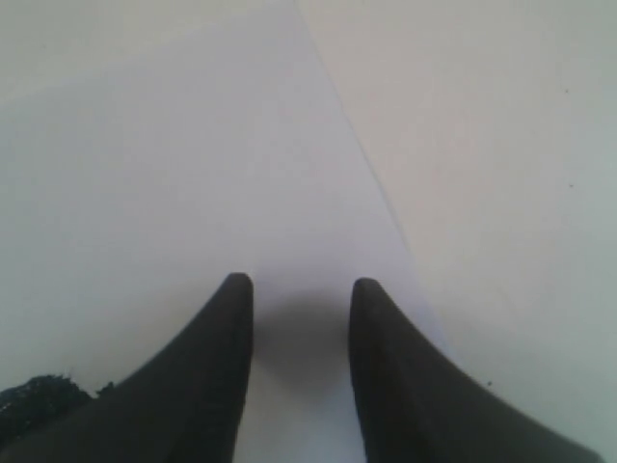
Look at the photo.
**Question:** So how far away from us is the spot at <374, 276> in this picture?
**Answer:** 13.2cm

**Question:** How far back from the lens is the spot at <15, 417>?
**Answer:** 11.8cm

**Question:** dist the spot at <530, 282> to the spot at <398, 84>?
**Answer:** 6.8cm

